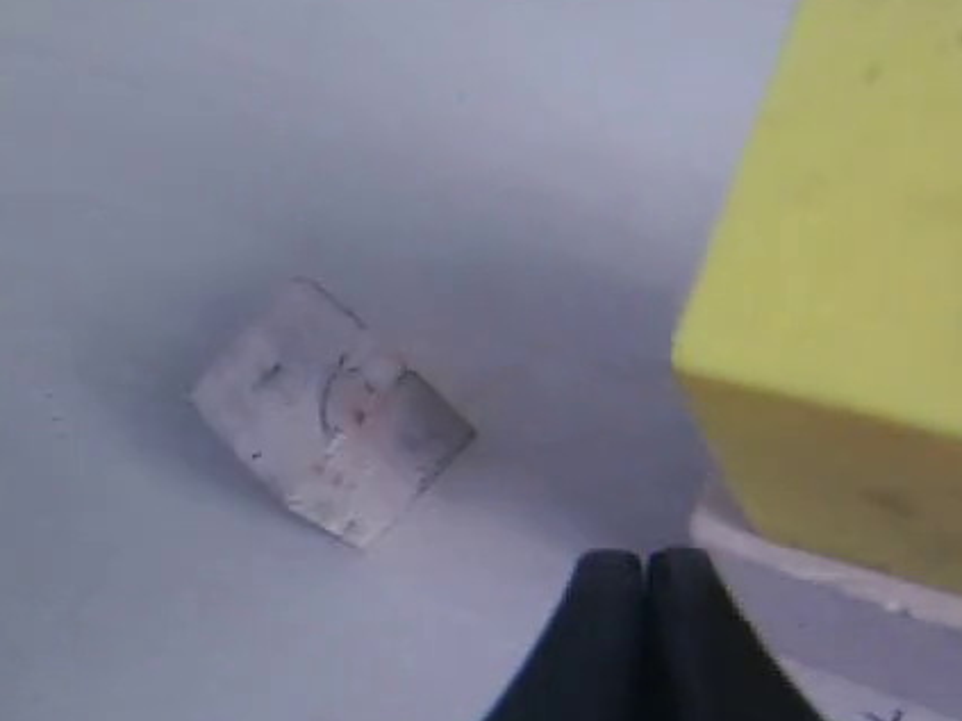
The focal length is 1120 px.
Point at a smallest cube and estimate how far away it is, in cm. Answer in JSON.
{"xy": [308, 394], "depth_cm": 24.9}
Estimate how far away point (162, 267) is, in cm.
32.8
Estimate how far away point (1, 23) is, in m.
0.397
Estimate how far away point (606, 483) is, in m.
0.262
